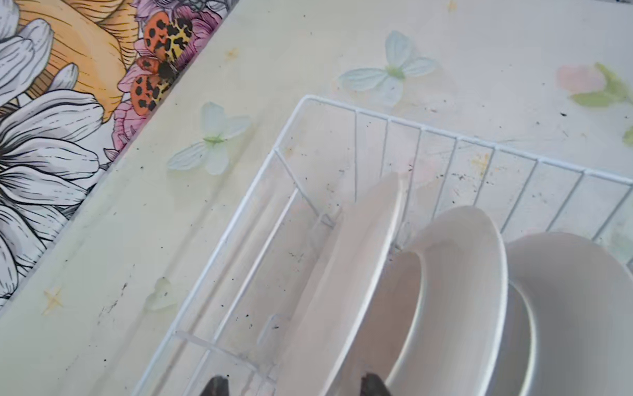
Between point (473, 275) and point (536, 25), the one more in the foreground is point (473, 275).
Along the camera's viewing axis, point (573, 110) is 0.377 metres out.
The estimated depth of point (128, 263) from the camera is 0.387 metres.
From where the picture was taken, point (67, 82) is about 0.396 metres away.
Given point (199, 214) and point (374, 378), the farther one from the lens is point (199, 214).
